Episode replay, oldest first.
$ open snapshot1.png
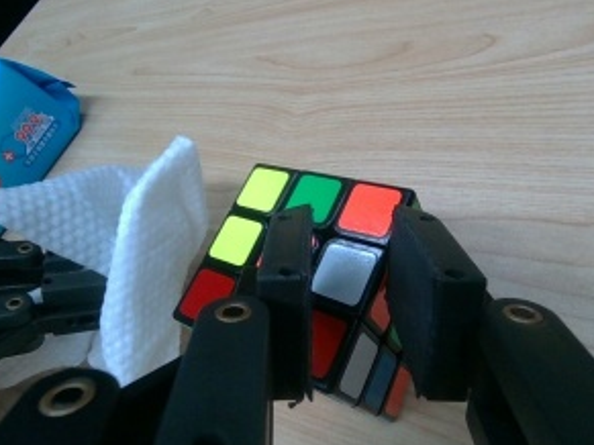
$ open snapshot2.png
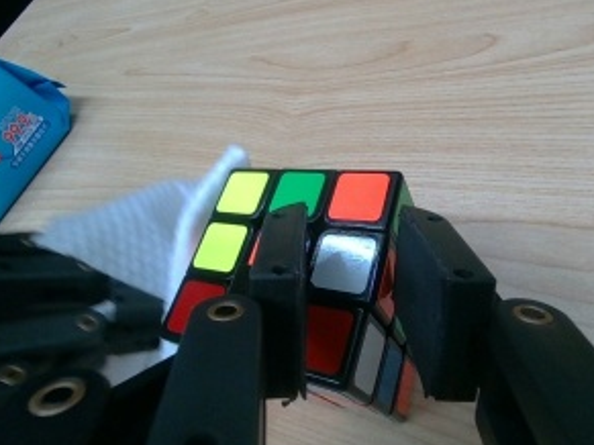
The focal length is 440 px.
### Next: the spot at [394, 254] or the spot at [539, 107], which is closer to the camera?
The spot at [394, 254] sits closer.

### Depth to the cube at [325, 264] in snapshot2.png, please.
The camera is 9.5 centimeters from the cube at [325, 264] in snapshot2.png.

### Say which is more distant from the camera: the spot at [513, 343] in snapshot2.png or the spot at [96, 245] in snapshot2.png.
The spot at [96, 245] in snapshot2.png, it's more distant.

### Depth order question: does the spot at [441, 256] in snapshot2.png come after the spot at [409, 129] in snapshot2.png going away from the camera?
no

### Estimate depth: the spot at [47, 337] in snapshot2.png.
About 12.5 centimeters from the camera.

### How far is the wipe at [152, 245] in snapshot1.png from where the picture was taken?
The camera is 14.8 centimeters from the wipe at [152, 245] in snapshot1.png.

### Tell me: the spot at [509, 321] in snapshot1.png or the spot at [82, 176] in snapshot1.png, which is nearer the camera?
The nearer one is the spot at [509, 321] in snapshot1.png.

